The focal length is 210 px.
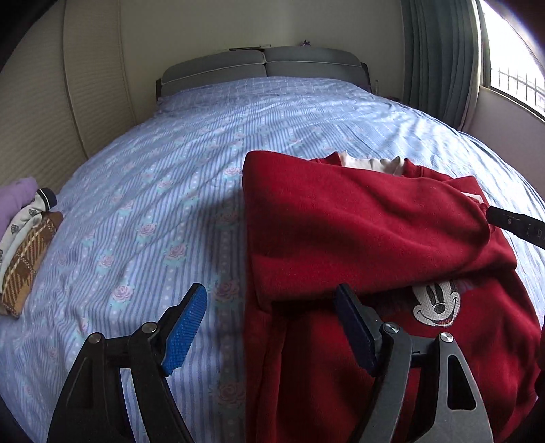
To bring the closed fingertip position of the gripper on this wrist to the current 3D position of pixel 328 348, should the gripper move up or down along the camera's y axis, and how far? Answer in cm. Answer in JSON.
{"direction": "down", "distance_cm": 3.5}

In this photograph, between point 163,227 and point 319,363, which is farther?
point 163,227

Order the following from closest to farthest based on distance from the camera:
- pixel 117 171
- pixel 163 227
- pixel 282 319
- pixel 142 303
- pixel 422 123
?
pixel 282 319, pixel 142 303, pixel 163 227, pixel 117 171, pixel 422 123

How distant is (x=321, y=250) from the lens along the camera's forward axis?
136 mm

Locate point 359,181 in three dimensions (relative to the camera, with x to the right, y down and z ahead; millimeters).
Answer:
(83, -46, 176)

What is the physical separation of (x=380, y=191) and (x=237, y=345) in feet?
0.563

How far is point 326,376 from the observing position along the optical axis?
0.095 metres

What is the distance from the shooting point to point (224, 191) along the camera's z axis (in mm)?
248

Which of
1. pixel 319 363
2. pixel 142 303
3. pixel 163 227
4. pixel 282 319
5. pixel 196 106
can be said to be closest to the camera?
pixel 319 363

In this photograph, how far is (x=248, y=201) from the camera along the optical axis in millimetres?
181

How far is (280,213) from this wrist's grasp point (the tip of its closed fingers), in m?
0.055

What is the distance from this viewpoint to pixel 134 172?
33.3cm

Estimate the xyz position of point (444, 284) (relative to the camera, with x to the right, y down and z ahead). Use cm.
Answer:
(15.8, 4.8, 13.5)

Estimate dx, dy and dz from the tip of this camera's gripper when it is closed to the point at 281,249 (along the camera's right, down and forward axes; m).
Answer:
(0.009, -0.022, 0.015)

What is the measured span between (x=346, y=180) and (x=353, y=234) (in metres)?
0.067

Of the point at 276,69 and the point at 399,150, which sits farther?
the point at 276,69

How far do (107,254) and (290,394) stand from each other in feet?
0.781

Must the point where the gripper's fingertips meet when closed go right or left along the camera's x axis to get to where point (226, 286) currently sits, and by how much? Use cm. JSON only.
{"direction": "left", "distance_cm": 3.5}

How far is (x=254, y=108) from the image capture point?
589mm

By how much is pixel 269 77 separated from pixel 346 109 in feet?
3.299

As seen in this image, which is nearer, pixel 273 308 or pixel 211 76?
pixel 273 308

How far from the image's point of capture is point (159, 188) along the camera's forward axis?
266mm

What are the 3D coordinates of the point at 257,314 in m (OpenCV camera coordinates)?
(-0.008, 0.053, 0.127)

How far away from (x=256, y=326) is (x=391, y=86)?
2585 millimetres

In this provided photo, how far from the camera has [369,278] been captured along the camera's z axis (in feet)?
0.399

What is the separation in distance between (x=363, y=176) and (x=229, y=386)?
0.207 m

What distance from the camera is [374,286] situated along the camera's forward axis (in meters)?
0.120
